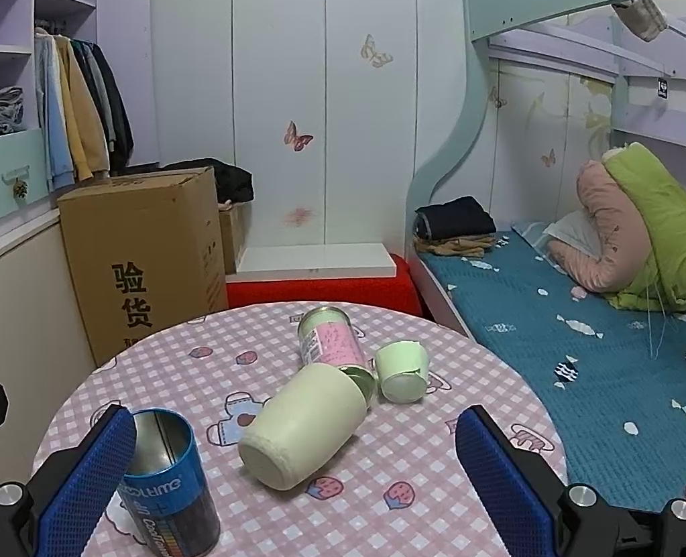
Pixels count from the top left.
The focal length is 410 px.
Operator: nearer the camera? the bunk bed at 631,345 or the small green cup at 403,372
A. the bunk bed
B. the small green cup
Robot: B
Operator: Is the distance from the camera to the pink-labelled can at 329,342 greater than the distance to the surface at 109,280?
A. Yes
B. No
Robot: B
Operator: How far apart, point to point, are the small green cup at 403,372 and the bunk bed at 631,345?
A. 51.6cm
B. 106.9cm
Robot: B
Operator: What distance separates the surface at 461,495 from the camera?
A. 60.3cm
B. 111.5cm
C. 32.5cm
Robot: C
Operator: Quick one: the surface at 412,505 nearer the lens than the surface at 405,157?
A. Yes
B. No
Robot: A
Operator: Nearer to camera: the surface at 365,519, or the surface at 181,187?
A. the surface at 181,187
B. the surface at 365,519
Robot: B
Operator: How far does the surface at 557,262 lie from the point of view of this shot?
A. 163.0cm
B. 74.2cm
Robot: A
